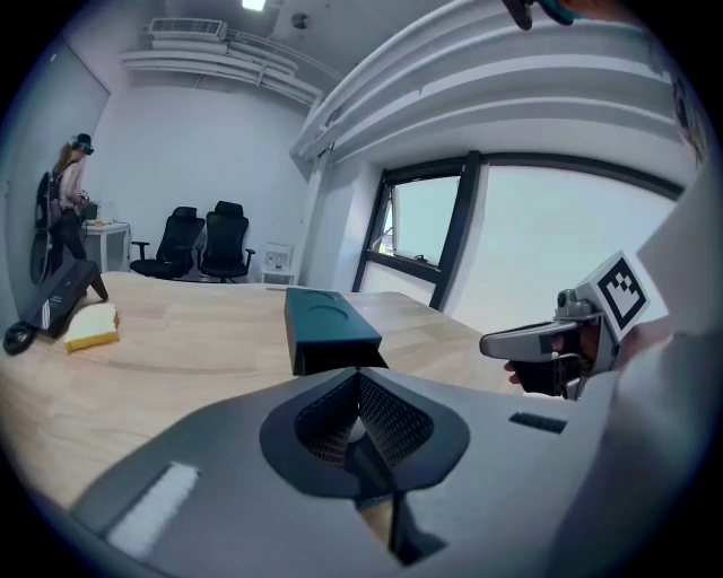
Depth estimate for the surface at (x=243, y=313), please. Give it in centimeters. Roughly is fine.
I'd estimate 37 cm.
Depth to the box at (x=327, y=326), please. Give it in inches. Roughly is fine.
The camera is 11 in from the box at (x=327, y=326).
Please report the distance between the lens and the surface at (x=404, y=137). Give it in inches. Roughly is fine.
It's roughly 40 in from the lens.
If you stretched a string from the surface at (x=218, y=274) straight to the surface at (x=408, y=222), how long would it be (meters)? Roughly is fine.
Approximately 2.01 m.
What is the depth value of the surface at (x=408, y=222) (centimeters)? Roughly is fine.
164 cm.
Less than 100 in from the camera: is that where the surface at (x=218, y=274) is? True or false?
true
